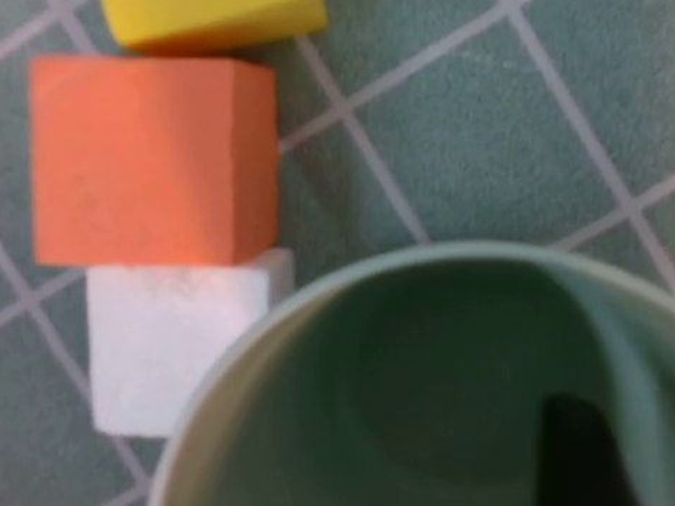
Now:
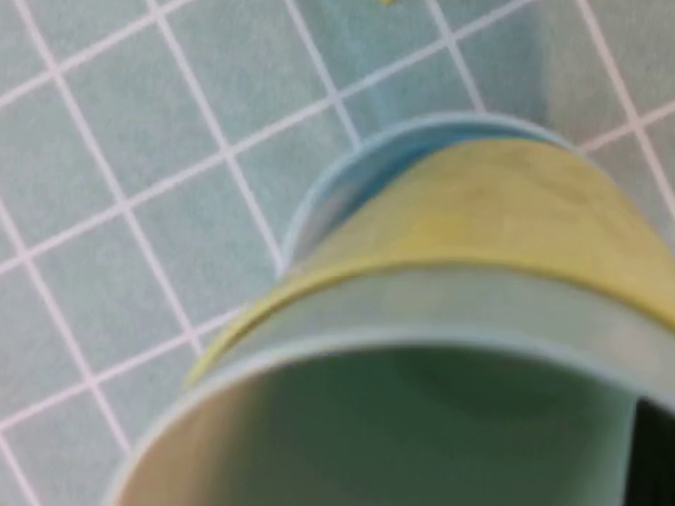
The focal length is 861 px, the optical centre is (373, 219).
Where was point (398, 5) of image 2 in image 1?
out of view
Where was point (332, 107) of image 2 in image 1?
out of view
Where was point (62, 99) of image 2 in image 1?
out of view
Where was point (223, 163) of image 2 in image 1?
out of view
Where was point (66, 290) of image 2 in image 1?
out of view
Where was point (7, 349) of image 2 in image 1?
out of view
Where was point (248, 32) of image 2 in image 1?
out of view
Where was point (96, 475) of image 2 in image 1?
out of view
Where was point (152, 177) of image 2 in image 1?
out of view
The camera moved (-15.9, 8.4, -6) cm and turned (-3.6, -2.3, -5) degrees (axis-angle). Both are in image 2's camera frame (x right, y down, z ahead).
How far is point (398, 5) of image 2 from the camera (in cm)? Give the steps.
Match in image 1: out of view, so can't triangulate
Depth by eye ≈ 28.2 cm
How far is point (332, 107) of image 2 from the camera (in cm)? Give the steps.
Match in image 1: out of view, so can't triangulate
Depth by eye ≈ 29.1 cm
